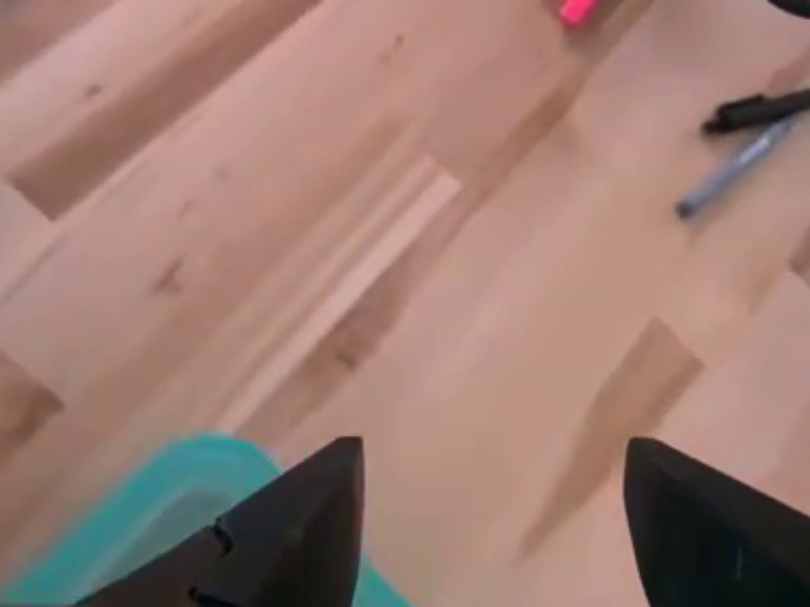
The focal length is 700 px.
**Question:** Copying the photo's arrangement of the pink eraser at [579, 3] and the grey crayon at [729, 173] onto a shelf, which side would the grey crayon at [729, 173] occupy, left or right?
(1) left
(2) right
**Answer:** (2) right

**Question:** One statement says the pink eraser at [579, 3] is right of the image centre; another says it is left. Which should be rejected, the first or the second?
(1) the second
(2) the first
**Answer:** (1) the second

**Question:** Which half of the photo would a careless crop have to discard to lose the grey crayon at [729, 173], left or right?
(1) right
(2) left
**Answer:** (1) right

